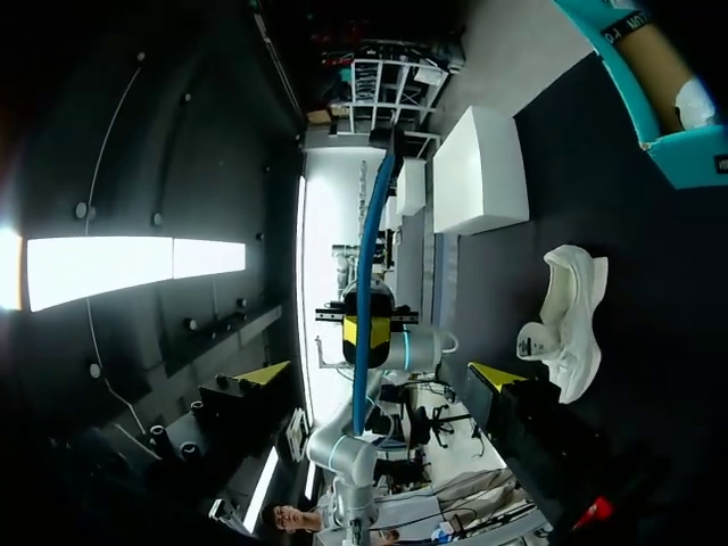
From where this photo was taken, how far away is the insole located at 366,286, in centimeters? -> Approximately 18.9cm.
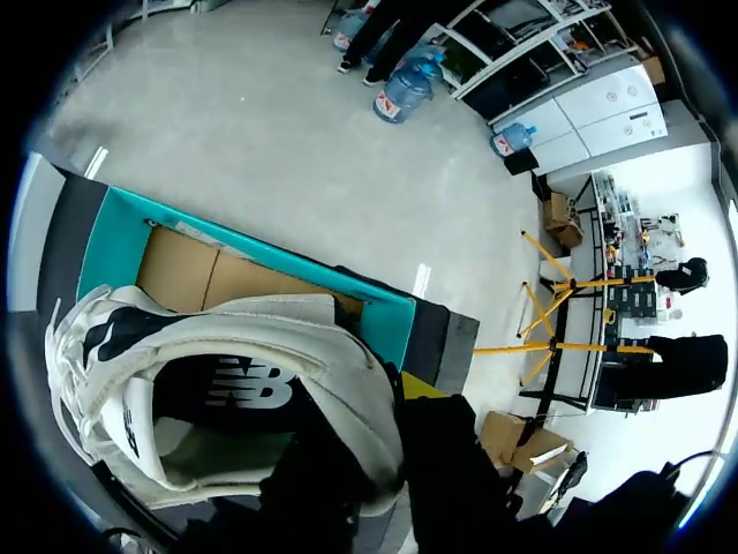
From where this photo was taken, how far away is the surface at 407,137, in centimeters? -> Approximately 144.3cm.
